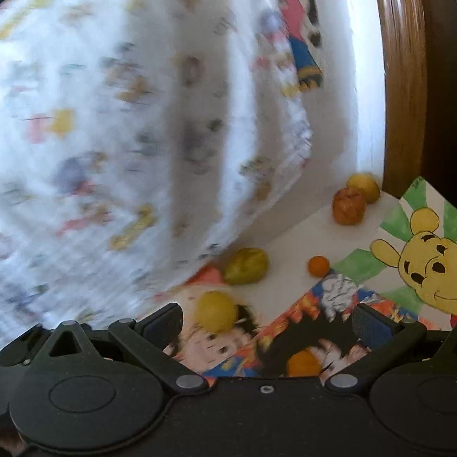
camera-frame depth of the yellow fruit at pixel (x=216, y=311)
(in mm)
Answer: Measured from the camera, the yellow fruit at pixel (x=216, y=311) is 322 mm away.
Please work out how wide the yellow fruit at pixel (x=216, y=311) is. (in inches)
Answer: In reality, the yellow fruit at pixel (x=216, y=311) is 2.4 in wide.
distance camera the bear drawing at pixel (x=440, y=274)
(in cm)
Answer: The distance from the camera to the bear drawing at pixel (x=440, y=274) is 34.4 cm.
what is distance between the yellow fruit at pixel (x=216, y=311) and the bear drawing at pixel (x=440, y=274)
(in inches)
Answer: The straight-line distance between the yellow fruit at pixel (x=216, y=311) and the bear drawing at pixel (x=440, y=274) is 13.3 in.
